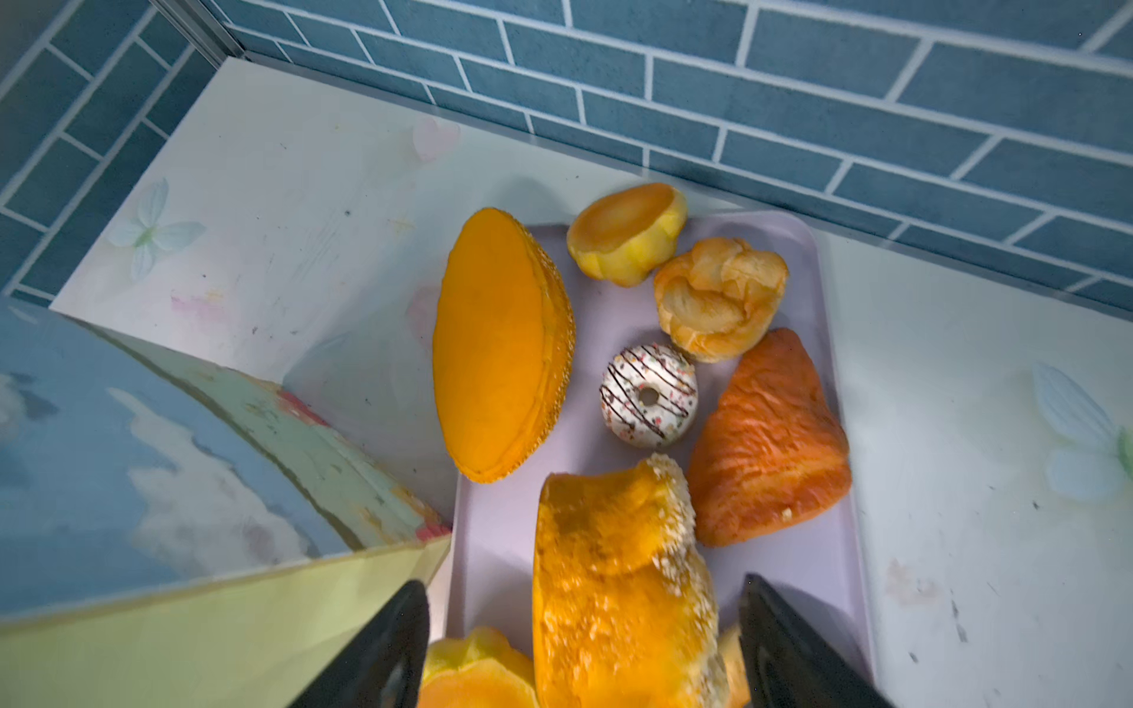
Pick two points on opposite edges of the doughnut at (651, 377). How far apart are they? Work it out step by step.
True size ≈ 6.5 cm
Opposite edges: (601, 395), (697, 395)
Size in the image = 697 - 601 = 96 px
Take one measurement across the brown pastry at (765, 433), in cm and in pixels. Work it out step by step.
True size ≈ 9.0 cm
Opposite edges: (691, 460), (830, 411)
Size in the image = sqrt((830 - 691)^2 + (460 - 411)^2) = 147 px
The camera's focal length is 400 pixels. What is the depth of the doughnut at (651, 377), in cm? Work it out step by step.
Depth = focal length * true size / size in the image = 400 * 6.5 / 96 = 27.1 cm
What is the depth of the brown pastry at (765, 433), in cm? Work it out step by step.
Depth = focal length * true size / size in the image = 400 * 9.0 / 147 = 24.5 cm
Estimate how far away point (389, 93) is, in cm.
43.2
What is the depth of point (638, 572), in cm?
17.9
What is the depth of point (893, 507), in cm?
26.8
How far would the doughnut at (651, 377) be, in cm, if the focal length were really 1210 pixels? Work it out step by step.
Depth = focal length * true size / size in the image = 1210 * 6.5 / 96 = 81.9 cm
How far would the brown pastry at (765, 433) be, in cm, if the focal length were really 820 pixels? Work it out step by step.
Depth = focal length * true size / size in the image = 820 * 9.0 / 147 = 50.2 cm
